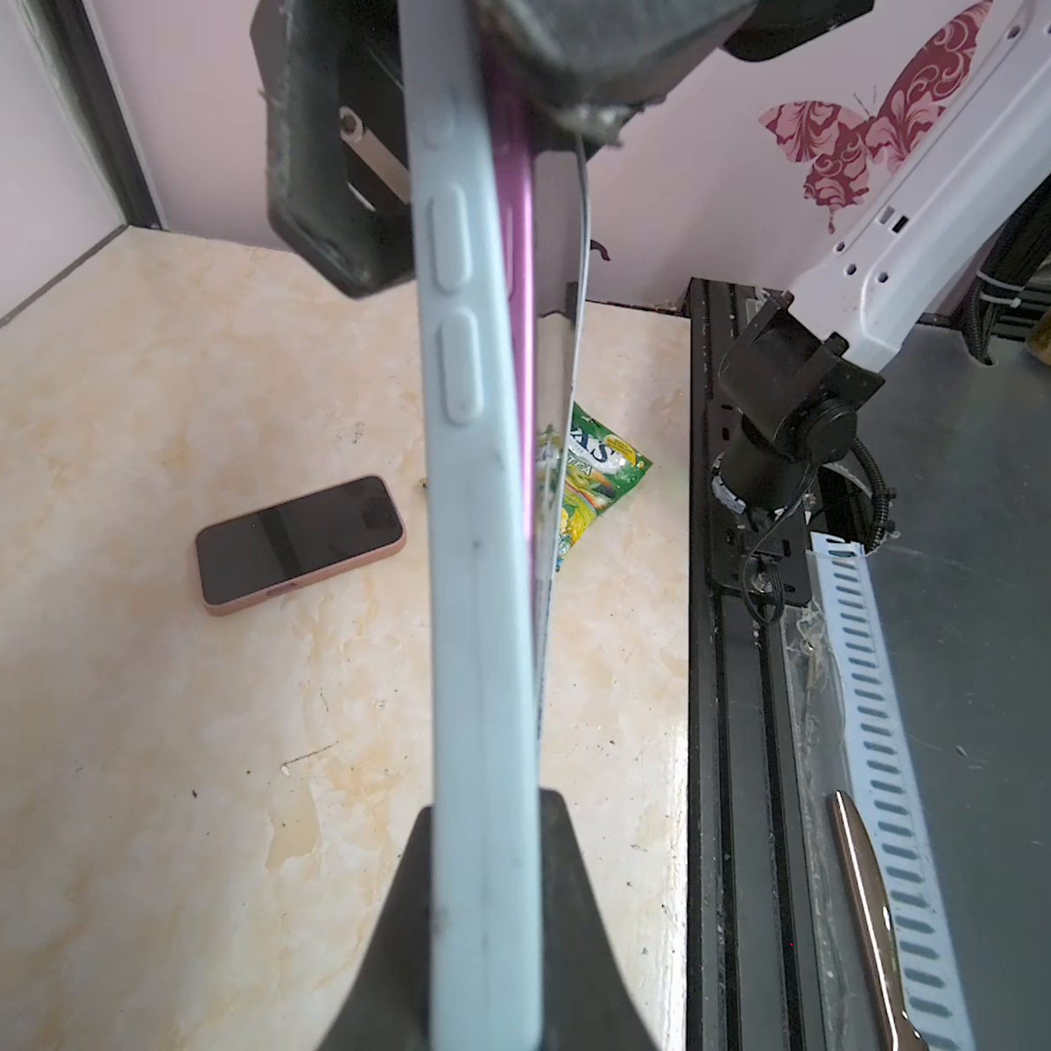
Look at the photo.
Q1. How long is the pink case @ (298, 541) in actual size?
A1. approx. 14.8 centimeters

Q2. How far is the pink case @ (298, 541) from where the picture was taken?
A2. approx. 43.9 centimeters

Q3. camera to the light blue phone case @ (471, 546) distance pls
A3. approx. 6.1 centimeters

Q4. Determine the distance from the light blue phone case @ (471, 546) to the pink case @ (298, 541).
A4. approx. 40.1 centimeters

